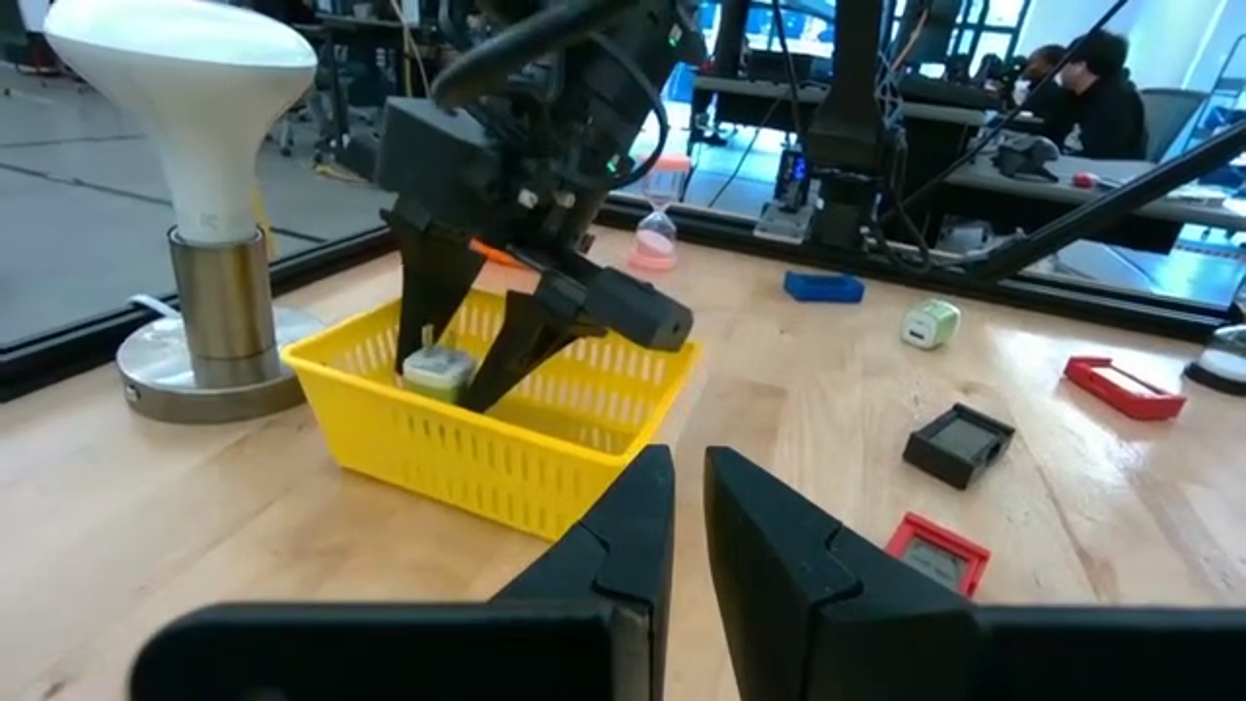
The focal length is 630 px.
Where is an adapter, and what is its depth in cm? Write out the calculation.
Position in the image: (433, 367)
Endpoints: (416, 351), (468, 383)
Size in pixels = sqrt((468 - 416)**2 + (383 - 351)**2) = 61 px
Real size ~ 2.9 cm
Depth = focal length * real size / size in pixels = 630 * 2.9 / 61 = 30.0 cm
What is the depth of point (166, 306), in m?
0.357
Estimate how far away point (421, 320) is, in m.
0.302
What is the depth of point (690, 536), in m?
0.266
